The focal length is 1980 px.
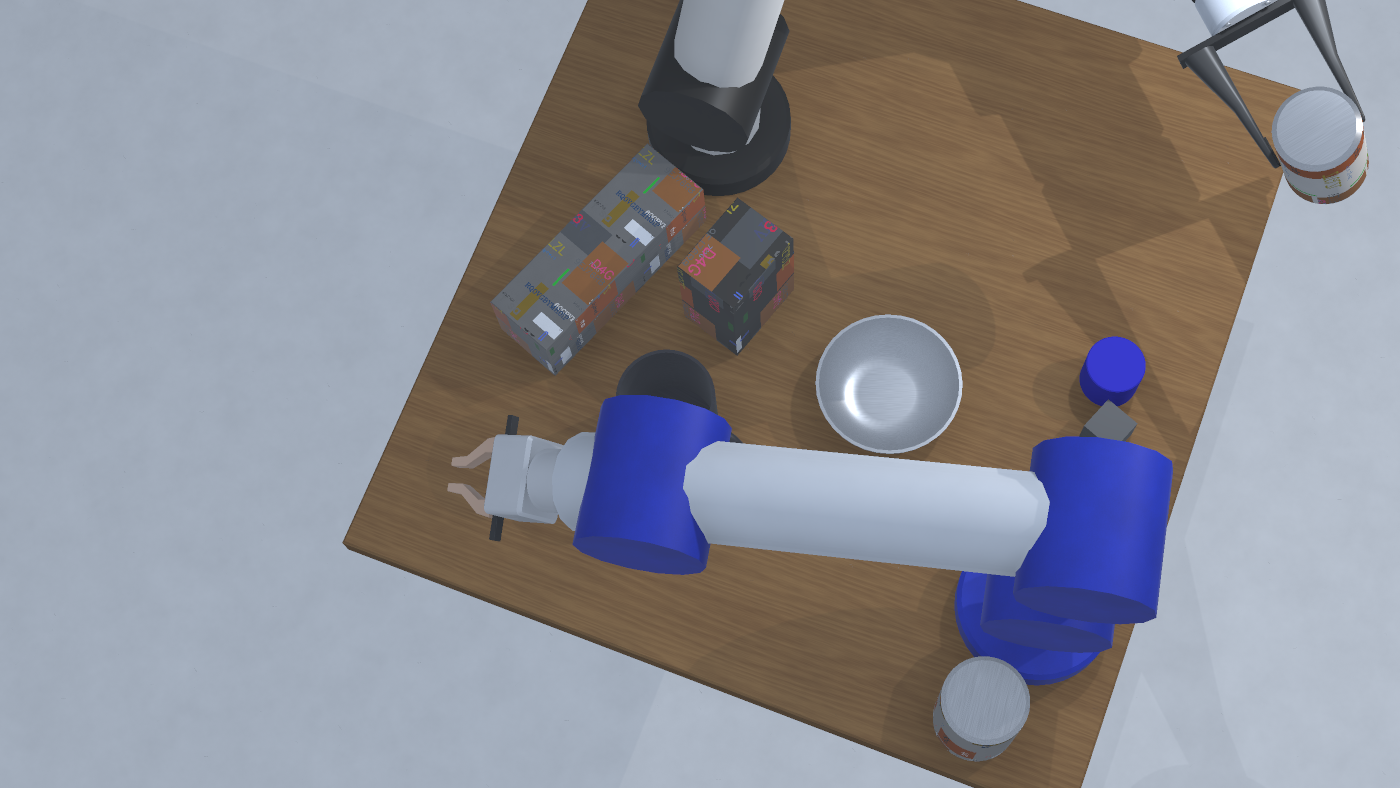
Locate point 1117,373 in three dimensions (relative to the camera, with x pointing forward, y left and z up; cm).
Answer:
(178.7, -37.8, 1.9)

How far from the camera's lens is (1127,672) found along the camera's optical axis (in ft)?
8.691

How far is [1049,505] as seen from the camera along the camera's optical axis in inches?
57.64

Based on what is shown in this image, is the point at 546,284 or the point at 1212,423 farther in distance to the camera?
the point at 1212,423

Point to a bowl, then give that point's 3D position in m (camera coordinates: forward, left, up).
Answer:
(889, 384), at (1.839, -0.176, 0.009)

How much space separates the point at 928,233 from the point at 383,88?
132.3 centimetres

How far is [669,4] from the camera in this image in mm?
1978

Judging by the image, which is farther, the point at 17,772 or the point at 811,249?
the point at 17,772

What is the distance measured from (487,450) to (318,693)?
3.737 feet

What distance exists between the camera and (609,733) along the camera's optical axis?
2.656 m

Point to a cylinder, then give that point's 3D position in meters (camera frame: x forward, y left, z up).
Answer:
[1112, 371], at (1.788, -0.373, 0.020)

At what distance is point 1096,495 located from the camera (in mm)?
1448

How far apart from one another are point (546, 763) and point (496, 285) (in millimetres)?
964

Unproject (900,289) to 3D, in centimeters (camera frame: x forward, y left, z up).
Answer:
(187.2, -19.0, 9.9)

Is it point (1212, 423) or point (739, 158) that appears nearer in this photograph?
point (739, 158)

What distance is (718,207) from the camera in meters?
1.907

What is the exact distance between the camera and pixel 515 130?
2.940m

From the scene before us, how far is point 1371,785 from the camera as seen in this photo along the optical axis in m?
2.589

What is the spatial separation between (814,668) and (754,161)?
484 mm
